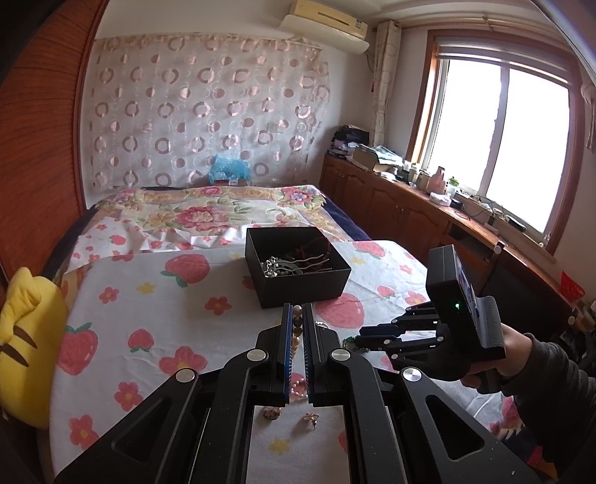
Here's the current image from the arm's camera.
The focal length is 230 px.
> Say the depth of point (311, 423). Report lengths in cm. A rough figure will do. Write numbers in words.
Eighteen centimetres.
> What's the length of the vector from point (326, 131) to point (221, 243)? Report lengths in cm. A rough figure will do. Write numbers in words.
One hundred eighty-four centimetres.
> What's the z-distance of point (215, 180) from the camera? Report lengths in cm. A rough figure will do. Write numbers in words.
One hundred eighty centimetres.
